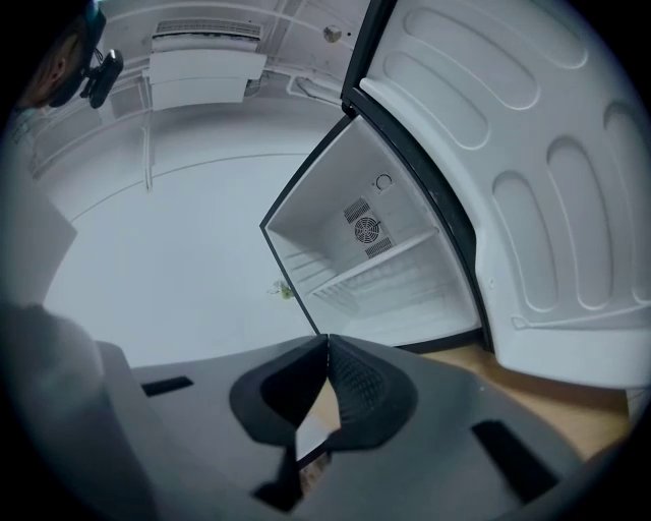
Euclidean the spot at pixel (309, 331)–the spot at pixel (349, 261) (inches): 22.6
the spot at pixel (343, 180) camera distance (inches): 14.6
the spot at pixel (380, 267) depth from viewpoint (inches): 18.8
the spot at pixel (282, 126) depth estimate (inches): 53.6
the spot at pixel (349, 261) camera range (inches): 21.1
